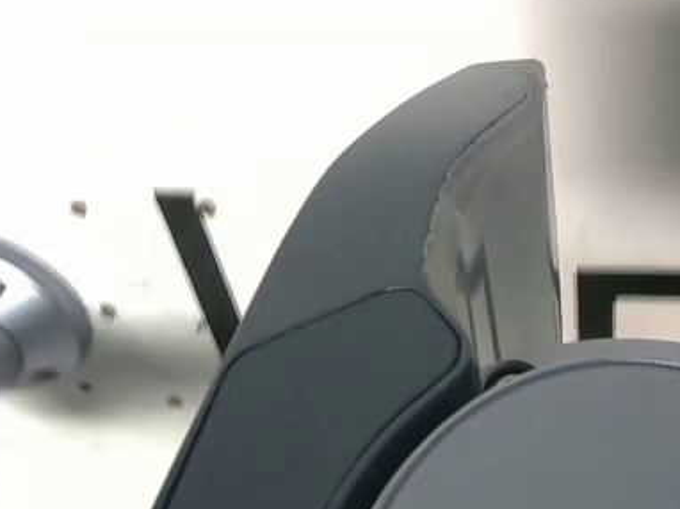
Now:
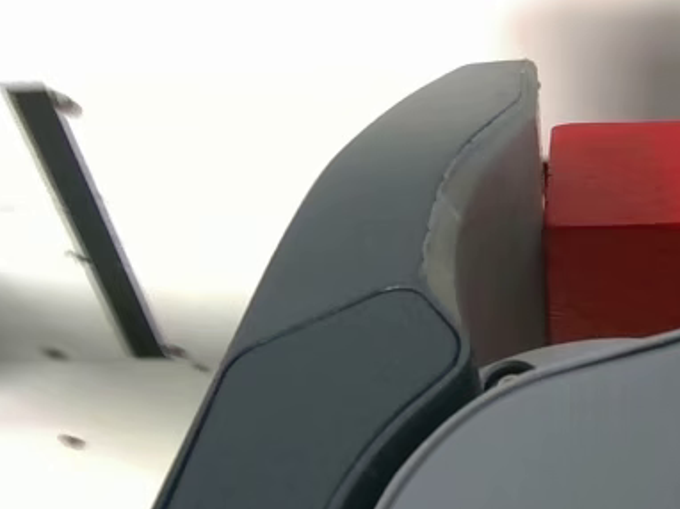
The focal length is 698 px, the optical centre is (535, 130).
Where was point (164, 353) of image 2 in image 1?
hidden
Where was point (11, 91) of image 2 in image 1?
[158, 196]
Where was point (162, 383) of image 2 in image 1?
hidden
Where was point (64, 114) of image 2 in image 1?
[206, 215]
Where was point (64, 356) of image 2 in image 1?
[182, 403]
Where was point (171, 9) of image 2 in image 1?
[304, 133]
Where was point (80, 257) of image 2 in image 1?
[205, 326]
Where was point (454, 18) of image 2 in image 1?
[559, 148]
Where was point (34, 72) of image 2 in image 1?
[178, 178]
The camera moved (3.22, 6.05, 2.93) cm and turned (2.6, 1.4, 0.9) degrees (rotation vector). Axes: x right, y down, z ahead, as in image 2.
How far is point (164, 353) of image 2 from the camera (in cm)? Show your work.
In image 1: hidden, so can't triangulate
Depth ≈ 34.1 cm
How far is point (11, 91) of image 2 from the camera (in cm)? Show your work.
In image 1: (158, 196)
Lens distortion: too large to triangulate
Depth ≈ 27.6 cm
